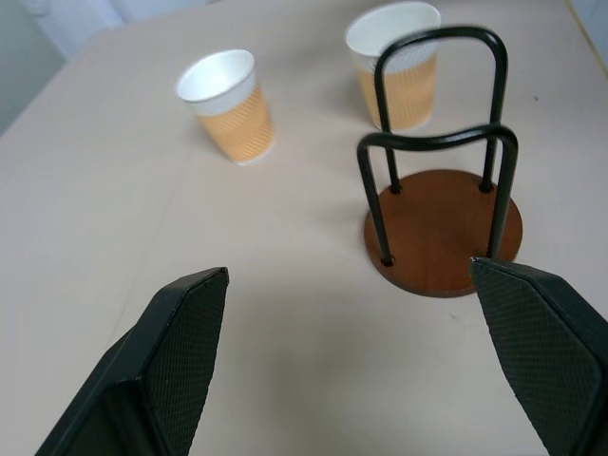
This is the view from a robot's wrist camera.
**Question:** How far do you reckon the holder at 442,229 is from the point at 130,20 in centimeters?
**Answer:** 83.8 centimeters.

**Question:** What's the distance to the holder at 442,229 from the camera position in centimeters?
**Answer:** 25.4 centimeters.

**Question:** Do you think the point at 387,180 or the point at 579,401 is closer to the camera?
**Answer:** The point at 579,401.

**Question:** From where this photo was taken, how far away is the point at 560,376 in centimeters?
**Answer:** 6.7 centimeters.

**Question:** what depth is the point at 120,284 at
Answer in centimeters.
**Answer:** 32.3 centimeters.

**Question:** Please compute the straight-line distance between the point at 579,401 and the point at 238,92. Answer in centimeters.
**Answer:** 31.0 centimeters.

